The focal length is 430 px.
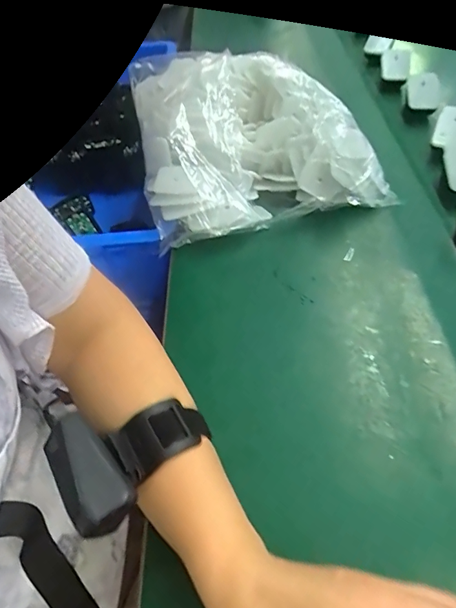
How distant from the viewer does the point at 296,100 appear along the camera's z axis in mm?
465

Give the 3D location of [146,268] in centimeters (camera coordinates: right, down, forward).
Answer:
(-8.9, -3.9, 47.2)

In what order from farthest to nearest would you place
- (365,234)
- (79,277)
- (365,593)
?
1. (365,234)
2. (79,277)
3. (365,593)

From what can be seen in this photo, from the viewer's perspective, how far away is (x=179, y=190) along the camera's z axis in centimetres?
45.9

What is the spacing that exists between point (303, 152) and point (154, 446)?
35.8cm

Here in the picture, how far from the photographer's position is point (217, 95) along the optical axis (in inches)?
18.80

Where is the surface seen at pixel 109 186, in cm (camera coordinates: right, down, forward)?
(-20.0, -19.8, 72.5)

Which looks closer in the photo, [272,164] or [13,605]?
[13,605]

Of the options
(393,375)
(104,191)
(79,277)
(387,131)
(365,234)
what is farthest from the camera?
(104,191)

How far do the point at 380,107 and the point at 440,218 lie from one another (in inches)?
8.78

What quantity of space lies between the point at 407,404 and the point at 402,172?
0.315 metres

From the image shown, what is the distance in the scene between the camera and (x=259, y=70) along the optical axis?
50.4cm

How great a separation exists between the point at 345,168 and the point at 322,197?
0.126ft

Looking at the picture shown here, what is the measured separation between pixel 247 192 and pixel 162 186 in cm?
9.2

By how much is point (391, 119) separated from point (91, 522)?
0.578m

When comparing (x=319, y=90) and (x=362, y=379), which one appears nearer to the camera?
(x=362, y=379)

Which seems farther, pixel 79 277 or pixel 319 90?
pixel 319 90

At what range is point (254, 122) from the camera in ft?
1.711

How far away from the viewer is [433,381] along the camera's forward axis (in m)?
0.337

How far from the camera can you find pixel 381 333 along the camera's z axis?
0.375 metres

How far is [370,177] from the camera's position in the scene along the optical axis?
0.460m

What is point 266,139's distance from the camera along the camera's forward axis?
0.478 meters

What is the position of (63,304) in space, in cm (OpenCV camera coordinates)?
(-10.7, 0.1, 28.0)
